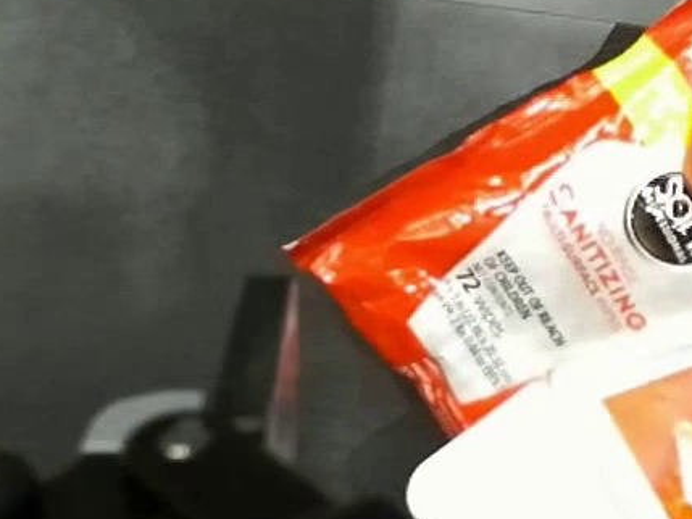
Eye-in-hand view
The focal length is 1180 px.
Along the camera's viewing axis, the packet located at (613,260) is 38.6 cm out.
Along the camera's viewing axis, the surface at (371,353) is 43.8 cm out.
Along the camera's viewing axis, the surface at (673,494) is 40.5 cm out.
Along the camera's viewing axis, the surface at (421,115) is 42.6 cm out.
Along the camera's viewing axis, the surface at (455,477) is 39.2 cm out.
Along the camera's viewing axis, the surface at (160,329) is 43.5 cm out.
